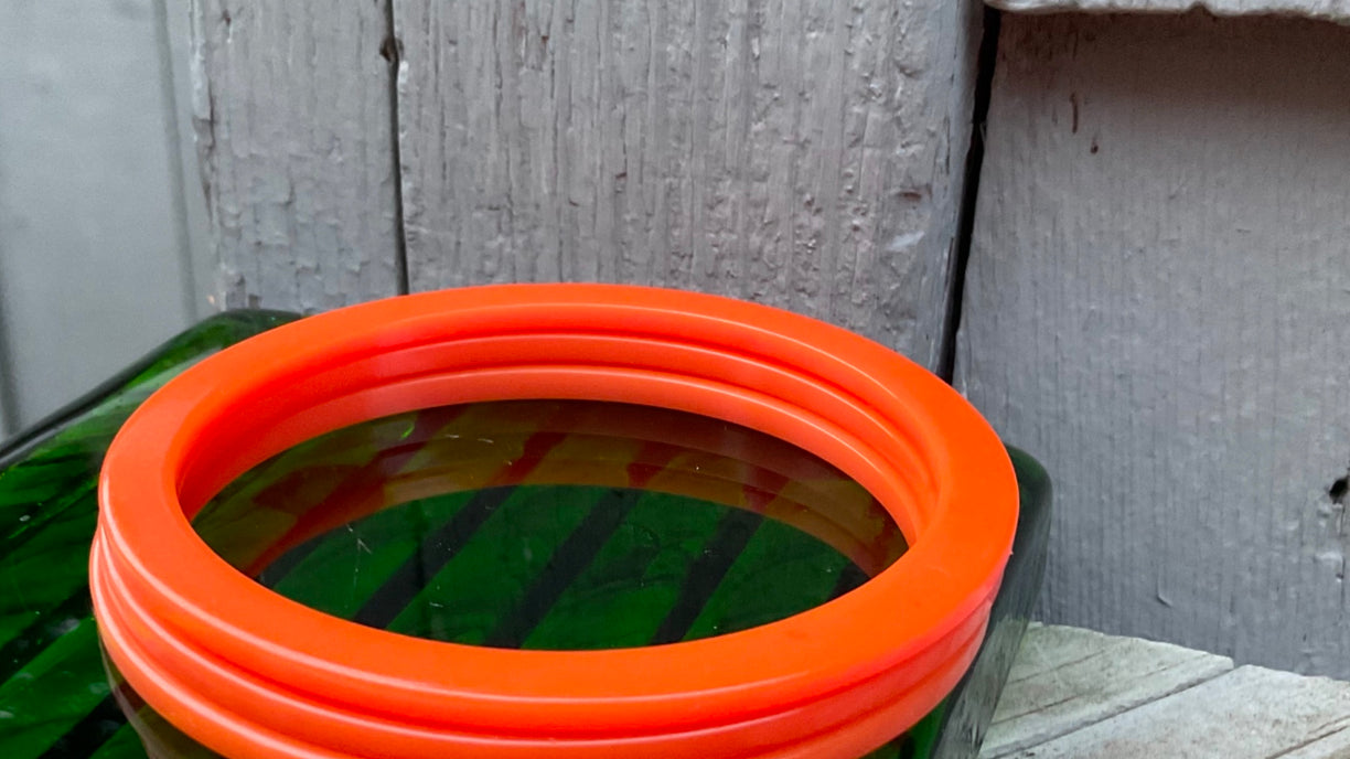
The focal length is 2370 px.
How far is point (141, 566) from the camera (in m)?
0.204
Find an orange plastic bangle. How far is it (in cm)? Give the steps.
Pixel: (515, 694)
Endpoints: (90, 578), (1009, 547)
Apparent span = sqrt((1009 - 90)**2 + (578 - 547)**2) = 920 px
Physical span ~ 7.9 cm
Depth = focal length * physical span / apparent span = 2370 * 7.9 / 920 = 20.4 cm
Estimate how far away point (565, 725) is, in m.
0.190
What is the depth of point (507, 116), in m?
0.268
